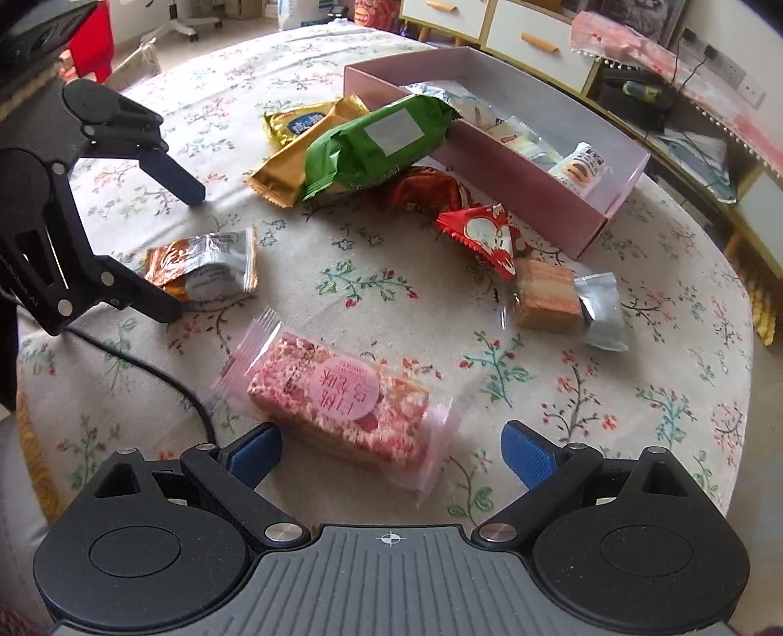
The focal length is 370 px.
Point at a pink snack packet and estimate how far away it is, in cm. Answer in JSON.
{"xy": [355, 409], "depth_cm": 13.7}
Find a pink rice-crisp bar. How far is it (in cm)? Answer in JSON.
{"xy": [384, 438], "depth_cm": 13.4}
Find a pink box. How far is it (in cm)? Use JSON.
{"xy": [569, 221], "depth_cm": 21.6}
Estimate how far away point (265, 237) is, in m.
0.20
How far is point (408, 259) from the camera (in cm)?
21.0
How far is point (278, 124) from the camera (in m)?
0.23
